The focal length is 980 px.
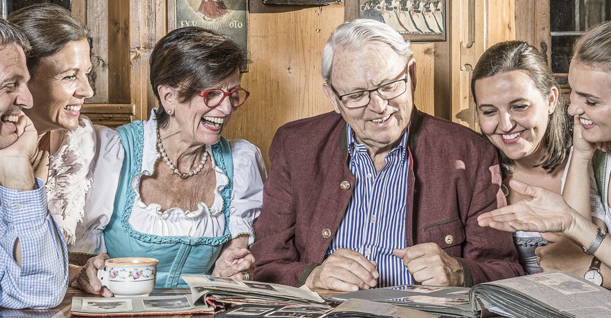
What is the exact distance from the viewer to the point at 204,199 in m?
2.97

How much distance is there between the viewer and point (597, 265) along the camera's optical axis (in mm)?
2799

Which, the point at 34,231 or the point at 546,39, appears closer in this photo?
the point at 34,231

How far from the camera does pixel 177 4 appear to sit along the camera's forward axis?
4149 millimetres

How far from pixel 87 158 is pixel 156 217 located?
0.90 ft

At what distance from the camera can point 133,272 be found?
2224 millimetres

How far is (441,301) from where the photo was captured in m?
2.08

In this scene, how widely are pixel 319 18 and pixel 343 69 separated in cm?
146

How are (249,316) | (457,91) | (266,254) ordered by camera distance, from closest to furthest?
(249,316), (266,254), (457,91)

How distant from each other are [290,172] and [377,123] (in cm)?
31

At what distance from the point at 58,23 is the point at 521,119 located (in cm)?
141

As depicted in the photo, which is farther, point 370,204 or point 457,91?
point 457,91

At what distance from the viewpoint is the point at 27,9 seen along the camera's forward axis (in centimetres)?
299

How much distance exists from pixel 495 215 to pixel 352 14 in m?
2.08

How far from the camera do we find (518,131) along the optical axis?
294 cm

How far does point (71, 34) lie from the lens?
2965 millimetres

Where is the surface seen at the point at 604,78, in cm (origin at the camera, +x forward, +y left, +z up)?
(265, -81, 22)

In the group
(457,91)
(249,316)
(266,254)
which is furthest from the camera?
(457,91)

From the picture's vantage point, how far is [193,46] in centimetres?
293

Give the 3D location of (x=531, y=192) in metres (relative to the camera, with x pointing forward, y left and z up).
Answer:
(2.42, -0.56, -0.08)

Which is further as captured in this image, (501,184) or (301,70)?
(301,70)

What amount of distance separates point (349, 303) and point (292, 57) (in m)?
2.28

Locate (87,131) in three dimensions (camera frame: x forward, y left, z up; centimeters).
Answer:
(299, 66, 8)
